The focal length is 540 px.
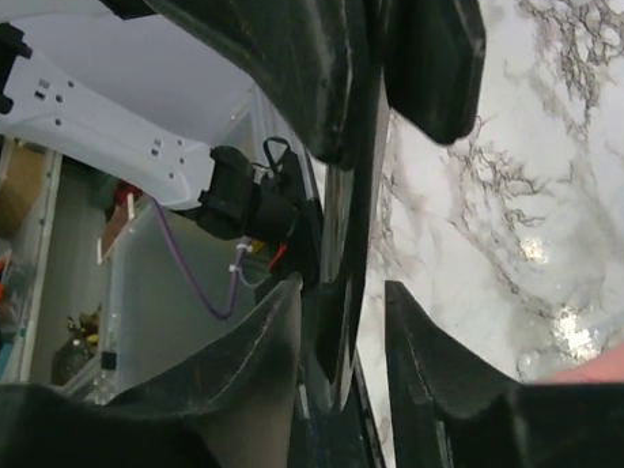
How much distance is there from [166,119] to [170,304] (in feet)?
0.960

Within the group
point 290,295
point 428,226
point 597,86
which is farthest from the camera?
point 428,226

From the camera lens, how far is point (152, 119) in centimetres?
86.8

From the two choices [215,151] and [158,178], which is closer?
[158,178]

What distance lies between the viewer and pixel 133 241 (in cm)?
103.7

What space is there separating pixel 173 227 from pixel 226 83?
25.9 cm

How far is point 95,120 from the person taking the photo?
18.20 inches

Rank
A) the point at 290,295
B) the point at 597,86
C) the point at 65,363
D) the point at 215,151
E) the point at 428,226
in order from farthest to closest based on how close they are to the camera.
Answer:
the point at 65,363
the point at 215,151
the point at 428,226
the point at 597,86
the point at 290,295

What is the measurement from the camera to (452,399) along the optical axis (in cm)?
6.8

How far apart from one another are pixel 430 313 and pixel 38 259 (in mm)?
2191

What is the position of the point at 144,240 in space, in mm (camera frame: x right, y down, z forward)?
(-301, 10, 1000)

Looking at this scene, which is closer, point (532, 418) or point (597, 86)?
point (532, 418)

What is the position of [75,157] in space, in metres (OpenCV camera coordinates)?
(-0.200, -0.066, 0.472)

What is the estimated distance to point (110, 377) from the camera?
3.040 ft

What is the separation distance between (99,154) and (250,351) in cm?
42.4

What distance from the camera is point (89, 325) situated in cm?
230.3

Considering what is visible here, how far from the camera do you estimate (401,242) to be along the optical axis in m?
0.513

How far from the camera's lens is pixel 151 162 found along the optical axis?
502 millimetres

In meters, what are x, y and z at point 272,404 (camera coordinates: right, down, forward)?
(-0.007, 0.030, 0.097)

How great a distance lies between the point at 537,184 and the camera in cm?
41.5

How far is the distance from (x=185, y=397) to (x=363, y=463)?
17.42 inches

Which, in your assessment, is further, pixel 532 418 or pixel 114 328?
pixel 114 328
